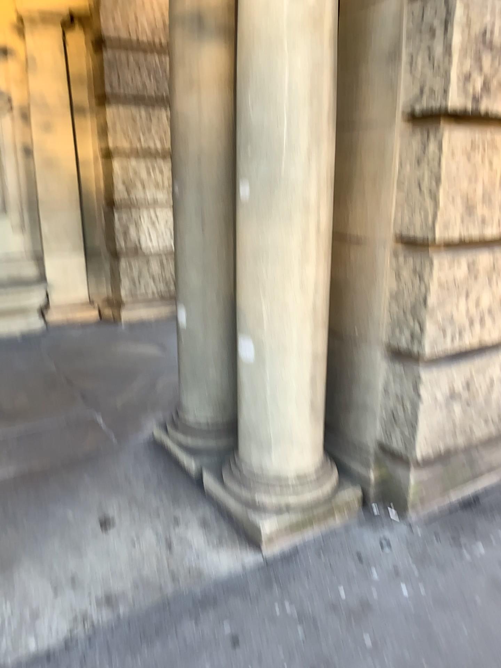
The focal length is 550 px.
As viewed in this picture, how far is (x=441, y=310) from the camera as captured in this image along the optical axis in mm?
2496

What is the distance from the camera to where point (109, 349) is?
194 inches

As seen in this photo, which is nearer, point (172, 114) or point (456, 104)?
point (456, 104)

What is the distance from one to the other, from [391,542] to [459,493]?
0.59m

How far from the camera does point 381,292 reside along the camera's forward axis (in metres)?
2.57

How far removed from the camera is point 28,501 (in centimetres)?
268

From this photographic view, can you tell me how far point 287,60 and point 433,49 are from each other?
60cm

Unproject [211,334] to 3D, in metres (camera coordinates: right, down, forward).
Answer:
(-0.20, 0.04, 2.98)

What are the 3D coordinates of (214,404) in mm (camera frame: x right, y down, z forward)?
(-198, 435, 3098)

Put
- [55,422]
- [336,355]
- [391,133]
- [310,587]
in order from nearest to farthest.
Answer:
1. [310,587]
2. [391,133]
3. [336,355]
4. [55,422]

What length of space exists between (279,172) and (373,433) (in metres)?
1.38

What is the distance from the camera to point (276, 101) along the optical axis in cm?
211

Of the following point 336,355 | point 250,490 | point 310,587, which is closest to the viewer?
point 310,587

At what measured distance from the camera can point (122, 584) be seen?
217 cm

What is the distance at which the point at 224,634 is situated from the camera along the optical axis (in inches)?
77.0

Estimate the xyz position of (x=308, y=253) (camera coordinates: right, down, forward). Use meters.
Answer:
(0.24, -0.30, 2.29)

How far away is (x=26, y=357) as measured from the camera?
472cm

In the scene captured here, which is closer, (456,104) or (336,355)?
(456,104)

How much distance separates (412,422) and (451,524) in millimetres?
499

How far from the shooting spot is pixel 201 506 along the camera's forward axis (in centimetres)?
268

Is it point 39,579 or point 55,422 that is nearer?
point 39,579

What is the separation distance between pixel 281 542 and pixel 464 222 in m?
1.60

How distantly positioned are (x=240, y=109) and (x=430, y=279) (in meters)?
1.09
